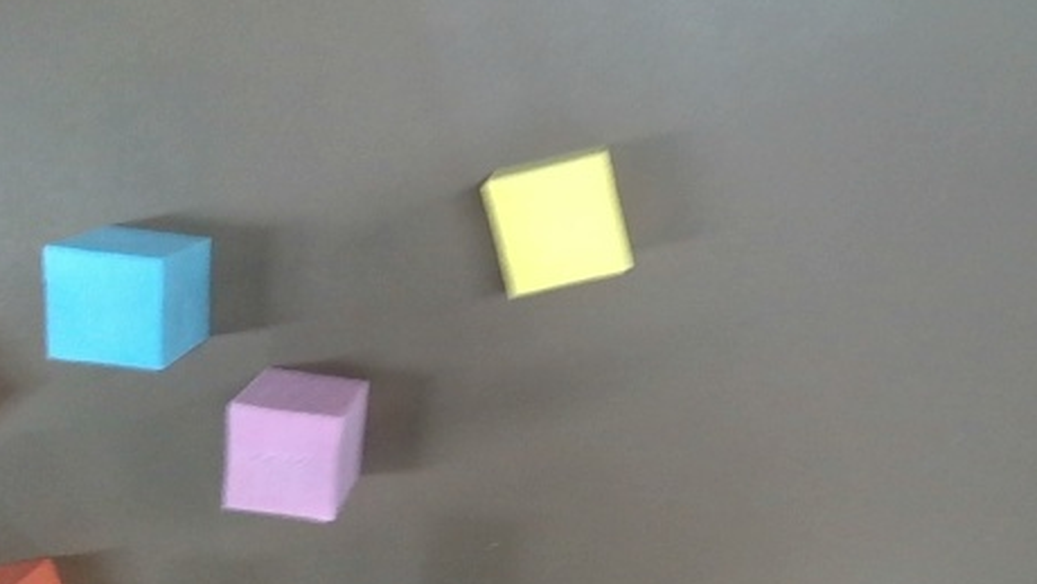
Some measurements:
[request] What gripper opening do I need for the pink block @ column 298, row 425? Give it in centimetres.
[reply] Looks like 7.4 centimetres.
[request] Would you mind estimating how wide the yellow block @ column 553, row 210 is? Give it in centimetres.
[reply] The yellow block @ column 553, row 210: about 6.4 centimetres.
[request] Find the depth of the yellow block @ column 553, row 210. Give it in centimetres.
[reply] I'd estimate 43.6 centimetres.
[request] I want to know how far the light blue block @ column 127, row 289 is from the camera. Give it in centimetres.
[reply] Approximately 43.8 centimetres.
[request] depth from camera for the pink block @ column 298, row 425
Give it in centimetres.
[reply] Maybe 46.3 centimetres.
